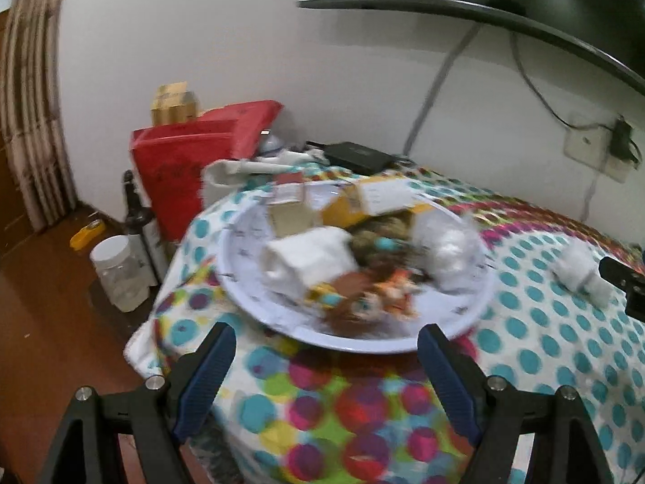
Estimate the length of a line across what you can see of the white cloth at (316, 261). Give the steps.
Real span ≈ 6.7 cm
Opposite edges: (264, 277), (350, 252)
Span in pixels = √((350 − 264)² + (277 − 252)²) = 90 px
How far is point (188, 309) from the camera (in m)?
0.20
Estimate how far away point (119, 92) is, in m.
0.79
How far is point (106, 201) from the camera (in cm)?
131.0
